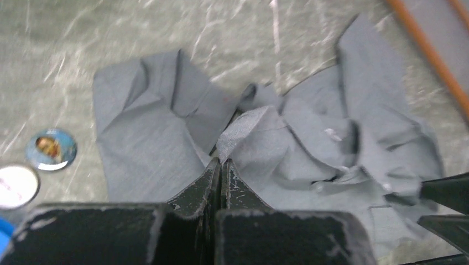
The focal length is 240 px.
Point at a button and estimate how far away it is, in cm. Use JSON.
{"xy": [51, 147], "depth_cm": 24.7}
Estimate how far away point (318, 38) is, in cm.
39.8
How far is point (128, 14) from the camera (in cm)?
29.8
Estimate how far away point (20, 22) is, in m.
0.258
